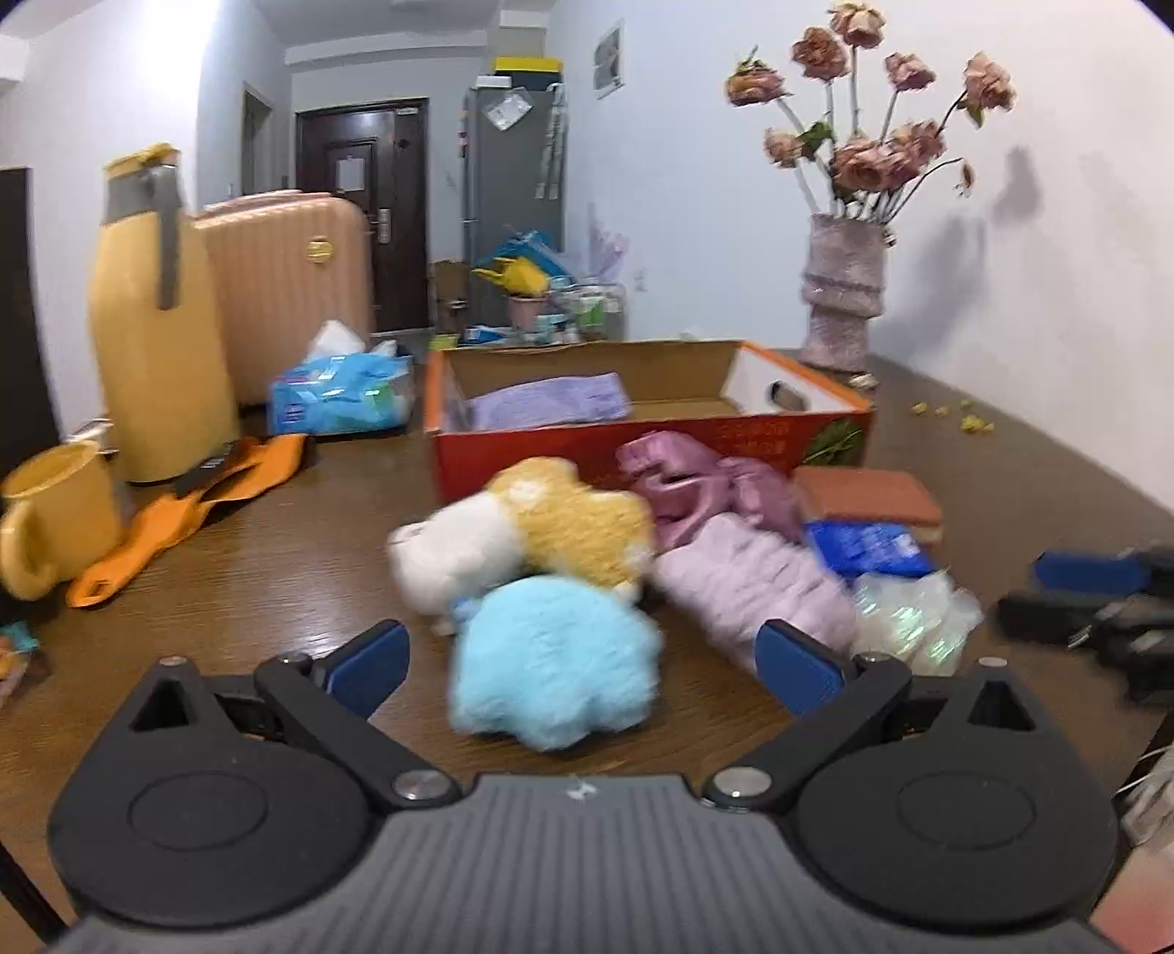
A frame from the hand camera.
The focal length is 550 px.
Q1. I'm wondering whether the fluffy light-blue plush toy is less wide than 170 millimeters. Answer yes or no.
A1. yes

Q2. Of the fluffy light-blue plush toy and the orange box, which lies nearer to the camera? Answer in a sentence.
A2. Depth-wise, of the fluffy light-blue plush toy and the orange box, the nearer is the fluffy light-blue plush toy.

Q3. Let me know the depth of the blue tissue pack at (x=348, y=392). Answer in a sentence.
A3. The blue tissue pack at (x=348, y=392) sits 476 millimeters from the camera.

